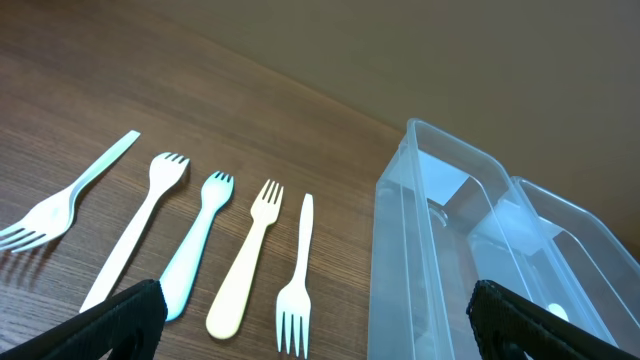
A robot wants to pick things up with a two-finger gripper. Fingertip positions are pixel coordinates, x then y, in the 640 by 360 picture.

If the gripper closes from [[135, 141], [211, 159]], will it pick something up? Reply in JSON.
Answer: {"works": false, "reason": "misses"}

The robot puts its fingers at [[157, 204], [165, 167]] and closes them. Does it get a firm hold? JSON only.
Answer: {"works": false, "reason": "too_narrow"}

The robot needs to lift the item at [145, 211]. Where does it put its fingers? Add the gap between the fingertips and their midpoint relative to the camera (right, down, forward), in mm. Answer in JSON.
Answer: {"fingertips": [[132, 177], [190, 192]], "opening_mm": 48, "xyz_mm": [-138, 4, 281]}

